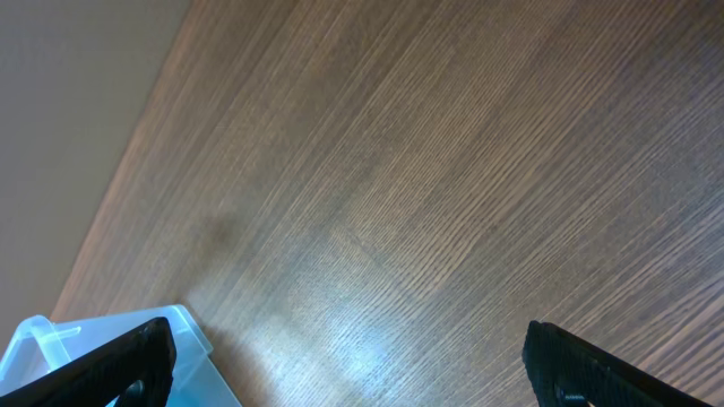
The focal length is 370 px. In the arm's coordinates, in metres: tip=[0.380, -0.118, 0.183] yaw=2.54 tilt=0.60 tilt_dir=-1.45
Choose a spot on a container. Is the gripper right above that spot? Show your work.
Container: pixel (49, 344)
Where the gripper would land: (469, 252)
Error right in the picture ≈ -0.297 m
Error up in the picture ≈ -0.074 m
Picture right, in the arm's axes = (cos(yaw), sin(yaw)) = (cos(2.54), sin(2.54)) = (-0.824, 0.566)
Picture up, in the arm's axes = (-sin(yaw), cos(yaw)) = (-0.566, -0.824)
Move = error right * picture right + error up * picture up = -0.297 * (-0.824, 0.566) + (-0.074) * (-0.566, -0.824) = (0.287, -0.107) m
Target = tip + move = (0.380, -0.118) + (0.287, -0.107) = (0.667, -0.225) m
Length of the move = sqrt(0.287^2 + (-0.107)^2) = 0.306 m
Lined up (within 0.02 m)? 0.306 >= 0.02, so no
